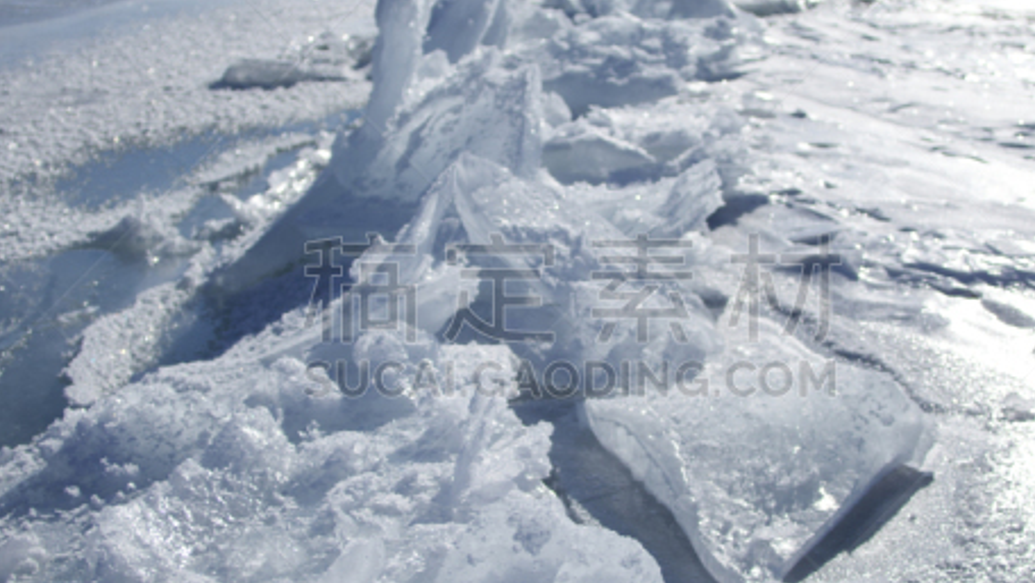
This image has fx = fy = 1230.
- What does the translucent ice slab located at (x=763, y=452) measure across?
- 50cm
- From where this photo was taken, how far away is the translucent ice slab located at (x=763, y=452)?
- 206cm
